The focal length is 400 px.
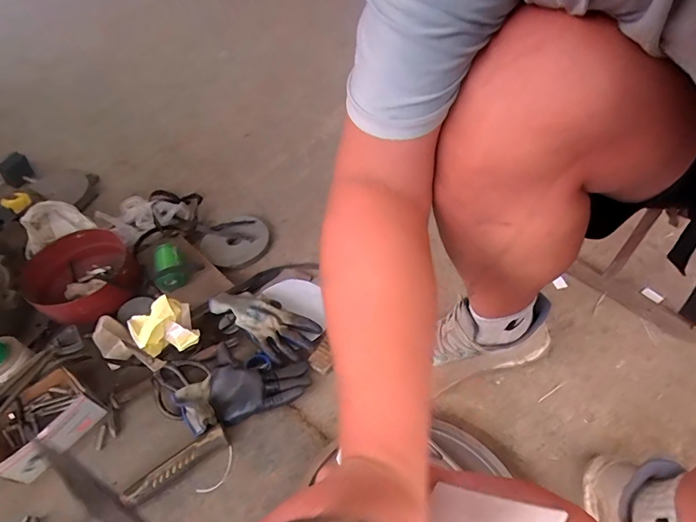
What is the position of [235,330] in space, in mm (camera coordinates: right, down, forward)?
(-227, 140, 810)

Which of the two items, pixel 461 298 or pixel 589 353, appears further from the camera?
pixel 589 353

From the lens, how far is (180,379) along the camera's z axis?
74.1 cm

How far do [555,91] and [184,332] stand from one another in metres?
0.71

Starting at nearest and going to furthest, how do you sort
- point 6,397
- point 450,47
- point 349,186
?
1. point 450,47
2. point 349,186
3. point 6,397

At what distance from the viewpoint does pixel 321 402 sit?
0.69m

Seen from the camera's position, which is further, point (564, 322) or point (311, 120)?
point (311, 120)

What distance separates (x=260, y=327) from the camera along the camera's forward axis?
0.77 metres

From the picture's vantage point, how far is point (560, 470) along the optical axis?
58.5 centimetres

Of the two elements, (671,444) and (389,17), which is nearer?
(389,17)

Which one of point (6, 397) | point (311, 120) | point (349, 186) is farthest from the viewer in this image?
point (311, 120)

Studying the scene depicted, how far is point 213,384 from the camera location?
70.5 centimetres

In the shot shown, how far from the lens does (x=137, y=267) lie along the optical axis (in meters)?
0.86

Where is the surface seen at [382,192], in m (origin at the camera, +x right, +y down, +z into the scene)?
(0.028, -0.055, 0.319)

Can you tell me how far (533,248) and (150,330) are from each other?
64.7 cm

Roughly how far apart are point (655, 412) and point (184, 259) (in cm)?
89.2

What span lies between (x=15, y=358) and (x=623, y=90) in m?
0.94

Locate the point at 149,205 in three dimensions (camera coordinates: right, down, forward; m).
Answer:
(-0.531, -0.150, 1.077)

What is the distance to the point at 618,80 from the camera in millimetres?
236

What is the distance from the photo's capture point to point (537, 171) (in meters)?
0.28

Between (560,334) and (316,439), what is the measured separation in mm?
474

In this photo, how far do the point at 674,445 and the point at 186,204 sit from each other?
1.15m

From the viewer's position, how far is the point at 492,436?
2.082 ft
